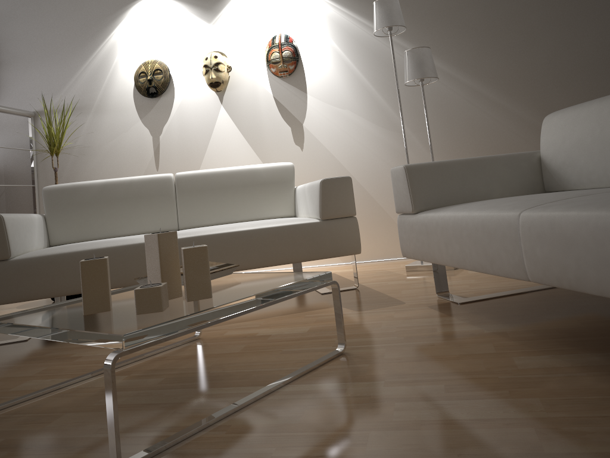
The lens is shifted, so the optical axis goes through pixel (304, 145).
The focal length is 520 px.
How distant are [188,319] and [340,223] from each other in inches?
58.0

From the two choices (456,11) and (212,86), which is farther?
(212,86)

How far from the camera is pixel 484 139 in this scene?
360cm

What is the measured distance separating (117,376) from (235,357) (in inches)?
14.5

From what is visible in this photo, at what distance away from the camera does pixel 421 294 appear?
235 centimetres

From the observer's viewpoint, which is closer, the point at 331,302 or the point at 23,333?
the point at 23,333

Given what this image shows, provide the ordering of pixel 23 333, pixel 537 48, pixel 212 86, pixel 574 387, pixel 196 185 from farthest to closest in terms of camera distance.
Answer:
pixel 212 86
pixel 537 48
pixel 196 185
pixel 23 333
pixel 574 387

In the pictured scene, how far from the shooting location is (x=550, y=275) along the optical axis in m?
1.30

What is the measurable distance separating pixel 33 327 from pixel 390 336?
1070mm

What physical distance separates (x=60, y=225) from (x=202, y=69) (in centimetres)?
171

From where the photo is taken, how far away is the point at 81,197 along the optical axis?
295 cm

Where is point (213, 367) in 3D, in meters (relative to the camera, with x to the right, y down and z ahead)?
(-0.28, 0.68, 1.61)

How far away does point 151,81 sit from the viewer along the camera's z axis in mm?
4149

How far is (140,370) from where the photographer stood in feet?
5.49

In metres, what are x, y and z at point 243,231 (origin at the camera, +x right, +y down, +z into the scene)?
(-0.29, 0.41, 2.48)

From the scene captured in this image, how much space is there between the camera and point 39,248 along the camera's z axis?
2.66 meters

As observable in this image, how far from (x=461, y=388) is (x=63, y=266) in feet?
5.85

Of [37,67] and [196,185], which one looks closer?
[196,185]

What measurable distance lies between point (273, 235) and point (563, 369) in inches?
57.6

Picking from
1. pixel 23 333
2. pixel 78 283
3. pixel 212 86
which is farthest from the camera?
pixel 212 86

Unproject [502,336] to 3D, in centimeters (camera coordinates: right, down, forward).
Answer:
(60, 58, 158)

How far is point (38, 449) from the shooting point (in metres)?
1.15

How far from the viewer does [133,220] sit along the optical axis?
116 inches
